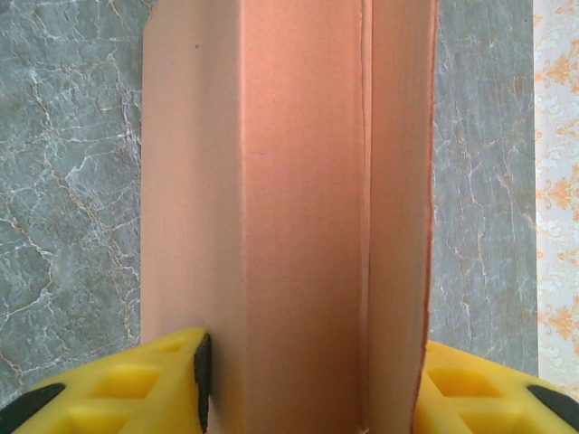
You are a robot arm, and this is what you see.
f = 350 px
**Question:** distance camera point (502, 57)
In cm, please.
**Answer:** 37.0 centimetres

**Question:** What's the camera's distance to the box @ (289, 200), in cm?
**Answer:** 7.6 centimetres

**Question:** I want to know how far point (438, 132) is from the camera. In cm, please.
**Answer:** 29.6 centimetres

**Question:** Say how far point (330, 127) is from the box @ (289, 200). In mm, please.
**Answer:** 18 millimetres

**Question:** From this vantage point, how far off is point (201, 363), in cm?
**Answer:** 8.1 centimetres

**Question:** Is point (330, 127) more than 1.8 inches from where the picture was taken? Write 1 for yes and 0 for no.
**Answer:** 1

